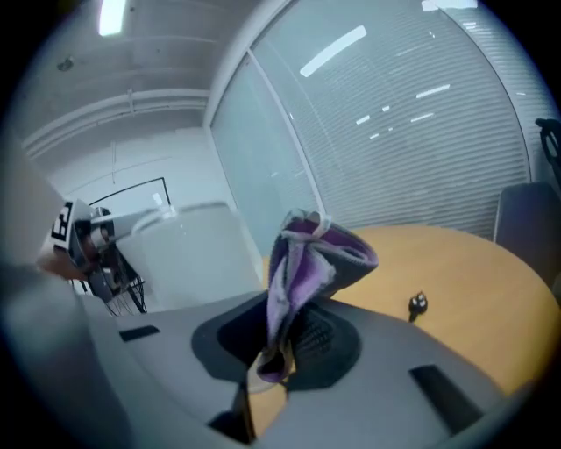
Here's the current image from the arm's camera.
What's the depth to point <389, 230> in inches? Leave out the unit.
19.4
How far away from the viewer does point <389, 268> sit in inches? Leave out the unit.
11.2
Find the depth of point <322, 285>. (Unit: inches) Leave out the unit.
2.4
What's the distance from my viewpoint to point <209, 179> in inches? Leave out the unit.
60.8
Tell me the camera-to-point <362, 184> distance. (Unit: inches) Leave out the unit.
22.4
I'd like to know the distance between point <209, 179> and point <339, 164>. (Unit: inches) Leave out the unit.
61.8
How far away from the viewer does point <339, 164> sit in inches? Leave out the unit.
24.1
